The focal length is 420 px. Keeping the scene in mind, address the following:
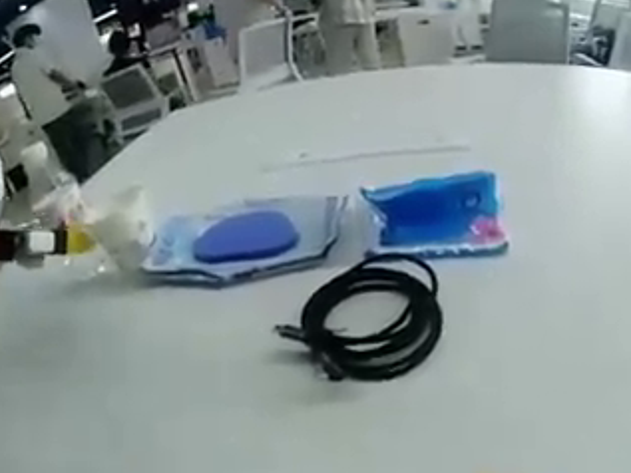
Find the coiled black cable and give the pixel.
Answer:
(375, 320)

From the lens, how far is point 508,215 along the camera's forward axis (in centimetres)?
38.5

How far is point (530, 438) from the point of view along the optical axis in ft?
0.641

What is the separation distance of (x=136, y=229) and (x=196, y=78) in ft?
11.999

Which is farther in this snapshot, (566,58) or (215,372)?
(566,58)

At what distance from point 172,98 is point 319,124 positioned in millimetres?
2923

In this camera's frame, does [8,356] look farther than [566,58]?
No

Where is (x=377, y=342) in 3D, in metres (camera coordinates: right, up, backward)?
(0.041, -0.070, -0.270)

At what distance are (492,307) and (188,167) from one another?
0.557m

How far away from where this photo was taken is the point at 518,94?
725mm

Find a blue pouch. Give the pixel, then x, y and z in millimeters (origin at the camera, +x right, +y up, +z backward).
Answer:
(438,215), at (111, 22, -371)

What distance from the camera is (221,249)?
40.7 cm

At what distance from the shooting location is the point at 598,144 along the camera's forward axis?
19.66 inches

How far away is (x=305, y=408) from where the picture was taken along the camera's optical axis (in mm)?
248

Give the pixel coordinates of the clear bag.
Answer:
(120, 227)

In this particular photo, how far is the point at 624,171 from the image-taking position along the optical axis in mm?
427

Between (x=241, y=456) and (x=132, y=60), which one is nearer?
(x=241, y=456)

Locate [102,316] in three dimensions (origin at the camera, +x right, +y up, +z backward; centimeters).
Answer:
(-21.5, -7.5, -38.0)

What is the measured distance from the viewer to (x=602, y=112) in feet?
2.003

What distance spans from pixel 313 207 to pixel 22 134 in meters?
4.964
